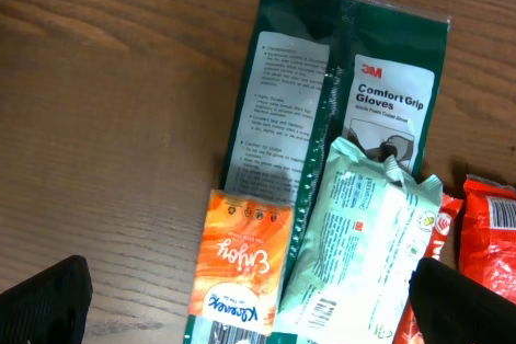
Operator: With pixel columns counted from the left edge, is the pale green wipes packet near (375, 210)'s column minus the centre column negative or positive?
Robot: positive
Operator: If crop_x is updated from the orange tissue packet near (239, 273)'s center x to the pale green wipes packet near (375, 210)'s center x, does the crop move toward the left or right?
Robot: right
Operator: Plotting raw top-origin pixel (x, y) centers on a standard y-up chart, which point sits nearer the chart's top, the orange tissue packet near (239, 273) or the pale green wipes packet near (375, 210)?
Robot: the orange tissue packet
